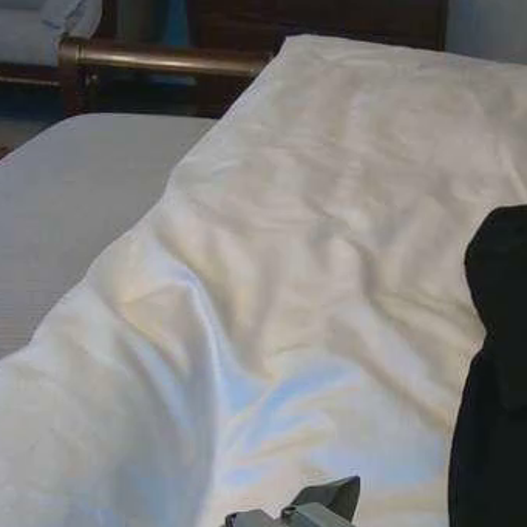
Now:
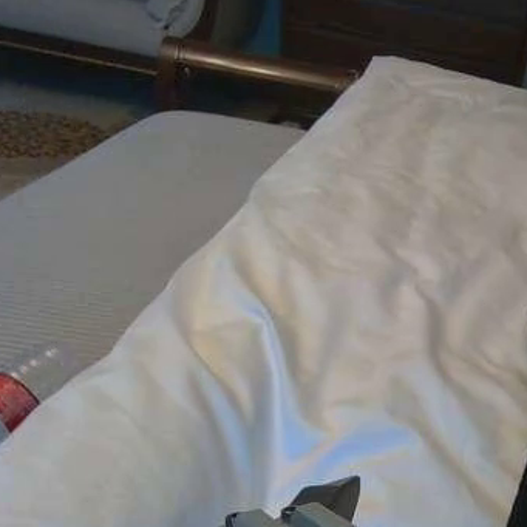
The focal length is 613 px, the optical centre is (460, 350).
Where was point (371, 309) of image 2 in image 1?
[303, 263]
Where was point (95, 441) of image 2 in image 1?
[22, 409]
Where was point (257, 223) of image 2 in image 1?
[180, 199]
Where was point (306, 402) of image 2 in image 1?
[245, 354]
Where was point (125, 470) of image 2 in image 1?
[58, 432]
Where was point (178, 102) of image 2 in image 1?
[88, 105]
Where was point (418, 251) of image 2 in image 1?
[346, 206]
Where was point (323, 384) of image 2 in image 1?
[261, 336]
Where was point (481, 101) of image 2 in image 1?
[400, 66]
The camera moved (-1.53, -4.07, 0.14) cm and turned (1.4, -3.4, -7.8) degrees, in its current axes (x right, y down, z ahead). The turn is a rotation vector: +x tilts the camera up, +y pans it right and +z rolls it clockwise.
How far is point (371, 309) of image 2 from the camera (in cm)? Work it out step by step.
Same point in image 1: (303, 263)
Lens distortion: small
With the camera's turn undone = (303, 263) rotated by (-1.4, 3.4, 7.8) degrees = (354, 261)
Disparity in y = 261 - 309 = -48 px
Pixels from centre = 261 - 350 = -89 px
Depth = (focal length * move down - pixels from centre * move ahead) / disparity = (613 * (-4.07) - (-89) * 0.14) / (-48) = (-2494.91 - (-12.46)) / (-48) = -2482.45 / (-48) = 51.7 cm
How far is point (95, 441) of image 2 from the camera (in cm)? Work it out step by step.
Same point in image 1: (22, 409)
Lens distortion: too large to triangulate
Estimated depth ~ 33.0 cm
